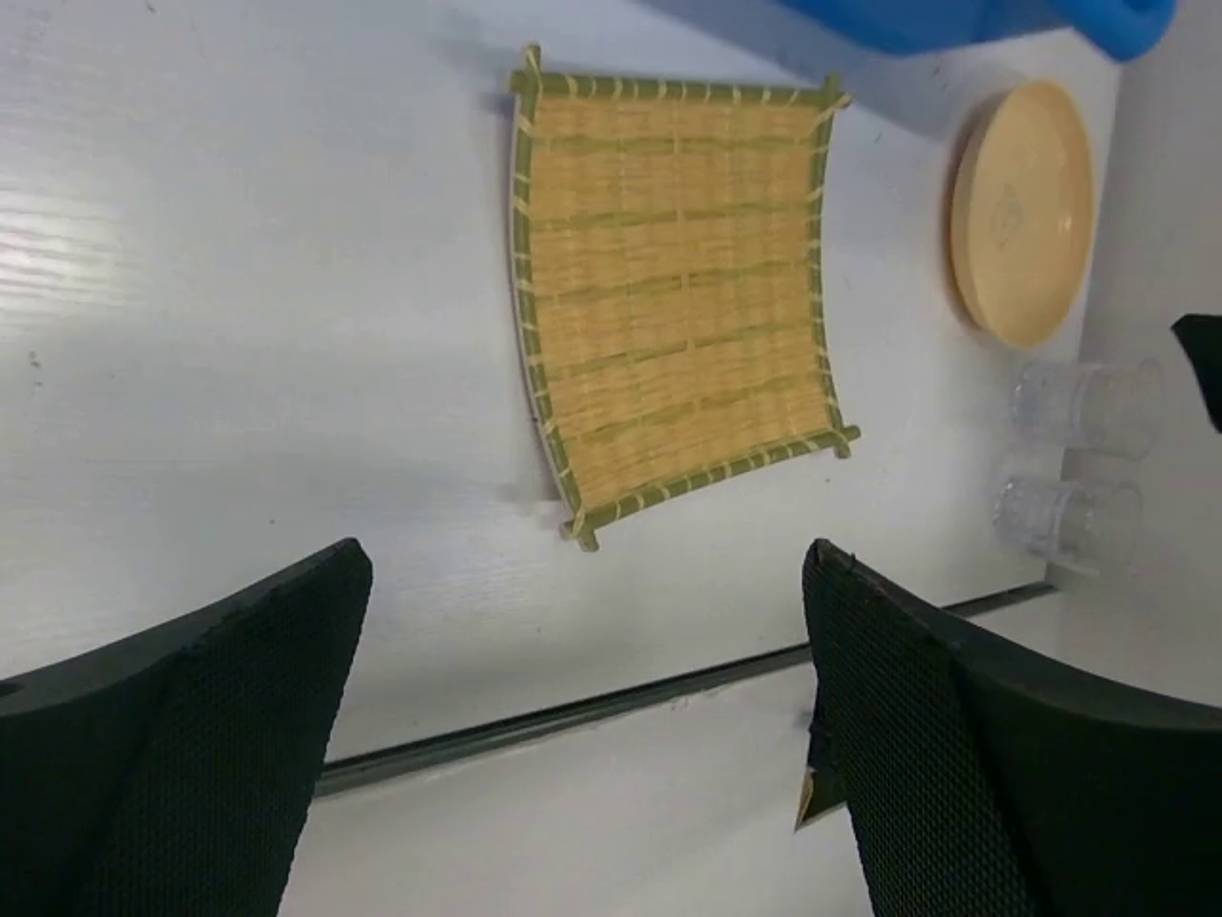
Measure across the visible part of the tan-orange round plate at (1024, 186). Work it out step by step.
Real span: about 19.5 cm
Edge pixels: (1022, 86), (1022, 348)
Apparent span = 348 - 86 = 262 px
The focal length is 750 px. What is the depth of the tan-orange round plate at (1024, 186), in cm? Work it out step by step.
Depth = focal length * real span / apparent span = 750 * 19.5 / 262 = 55.8 cm
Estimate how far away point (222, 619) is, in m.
0.10
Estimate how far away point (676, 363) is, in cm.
40.3
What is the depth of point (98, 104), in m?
0.24
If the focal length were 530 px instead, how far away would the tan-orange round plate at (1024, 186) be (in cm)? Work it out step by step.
Depth = focal length * real span / apparent span = 530 * 19.5 / 262 = 39.4 cm
